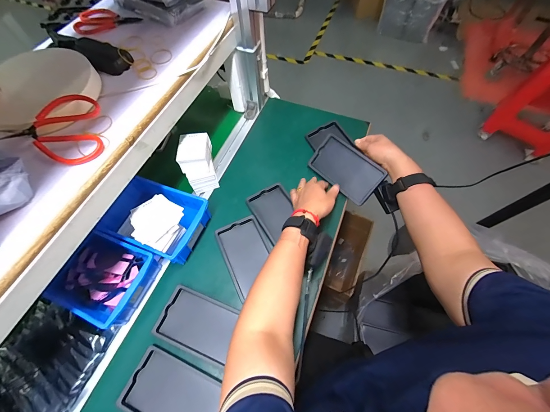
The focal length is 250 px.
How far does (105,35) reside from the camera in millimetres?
478

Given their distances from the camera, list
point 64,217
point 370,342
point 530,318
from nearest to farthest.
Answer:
point 530,318
point 64,217
point 370,342

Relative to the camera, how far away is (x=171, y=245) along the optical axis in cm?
47.1

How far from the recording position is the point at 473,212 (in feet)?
2.958

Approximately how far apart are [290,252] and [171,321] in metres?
0.255

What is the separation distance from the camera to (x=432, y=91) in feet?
5.027

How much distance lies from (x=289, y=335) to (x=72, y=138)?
1.347ft

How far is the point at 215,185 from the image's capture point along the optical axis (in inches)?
22.83

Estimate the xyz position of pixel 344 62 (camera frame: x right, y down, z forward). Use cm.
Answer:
(49.7, -102.5, 179.7)

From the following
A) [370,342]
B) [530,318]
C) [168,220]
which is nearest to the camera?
[530,318]

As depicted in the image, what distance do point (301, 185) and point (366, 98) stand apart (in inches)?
62.32

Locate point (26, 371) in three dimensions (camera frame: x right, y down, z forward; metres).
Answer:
(-0.387, 0.259, 0.392)

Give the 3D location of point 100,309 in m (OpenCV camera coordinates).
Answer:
(-0.319, 0.189, 0.459)

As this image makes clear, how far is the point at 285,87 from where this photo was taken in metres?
2.066

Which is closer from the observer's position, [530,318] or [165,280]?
[530,318]

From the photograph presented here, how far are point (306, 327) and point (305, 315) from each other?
0.064 feet

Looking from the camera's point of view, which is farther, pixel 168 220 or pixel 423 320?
pixel 423 320

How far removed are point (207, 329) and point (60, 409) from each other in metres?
0.231

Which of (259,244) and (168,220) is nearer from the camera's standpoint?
(168,220)

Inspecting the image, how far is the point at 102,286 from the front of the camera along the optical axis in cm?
46.9

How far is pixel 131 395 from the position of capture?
401 mm

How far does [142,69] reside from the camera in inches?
17.13

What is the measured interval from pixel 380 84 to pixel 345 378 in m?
1.852
